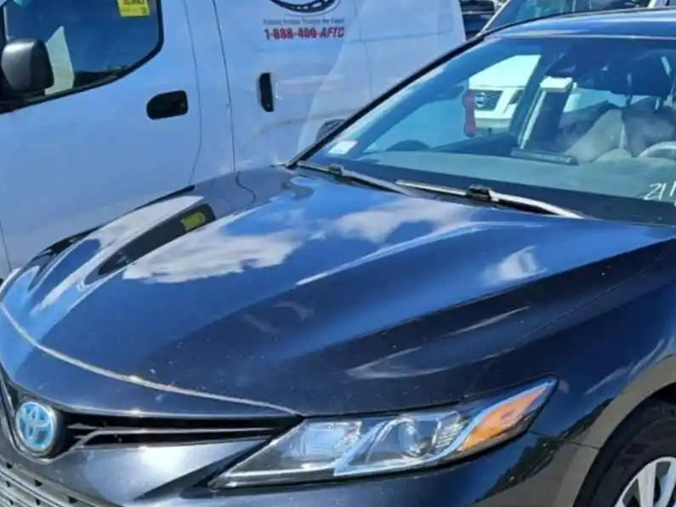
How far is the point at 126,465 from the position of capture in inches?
91.9

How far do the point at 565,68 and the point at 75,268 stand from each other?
175cm

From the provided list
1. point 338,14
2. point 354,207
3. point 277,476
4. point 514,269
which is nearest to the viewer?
point 277,476

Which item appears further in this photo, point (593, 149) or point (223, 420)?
point (593, 149)

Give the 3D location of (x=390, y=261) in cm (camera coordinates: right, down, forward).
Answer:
(14, 2, 281)

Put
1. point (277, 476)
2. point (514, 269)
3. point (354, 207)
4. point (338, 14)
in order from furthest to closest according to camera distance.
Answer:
point (338, 14) > point (354, 207) > point (514, 269) > point (277, 476)

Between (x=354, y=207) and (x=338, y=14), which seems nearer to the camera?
(x=354, y=207)

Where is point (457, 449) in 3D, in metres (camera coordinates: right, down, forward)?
(0.25, 0.40, 2.22)

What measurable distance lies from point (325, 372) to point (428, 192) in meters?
1.17

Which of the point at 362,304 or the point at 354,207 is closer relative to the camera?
the point at 362,304

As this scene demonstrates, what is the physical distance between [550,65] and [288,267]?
57.3 inches

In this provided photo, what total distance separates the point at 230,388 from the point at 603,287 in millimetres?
927

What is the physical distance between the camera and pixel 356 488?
217cm

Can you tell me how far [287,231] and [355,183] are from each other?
0.52 meters

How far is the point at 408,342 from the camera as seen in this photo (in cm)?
240

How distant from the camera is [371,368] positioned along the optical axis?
7.64ft

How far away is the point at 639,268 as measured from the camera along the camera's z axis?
106 inches

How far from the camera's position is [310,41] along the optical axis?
255 inches

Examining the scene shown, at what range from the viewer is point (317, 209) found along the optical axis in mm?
3313

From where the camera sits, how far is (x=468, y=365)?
91.1 inches

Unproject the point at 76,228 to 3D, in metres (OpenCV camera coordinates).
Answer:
(-1.25, -0.11, 5.49)

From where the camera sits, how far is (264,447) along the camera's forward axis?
88.5 inches

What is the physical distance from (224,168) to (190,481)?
154 inches
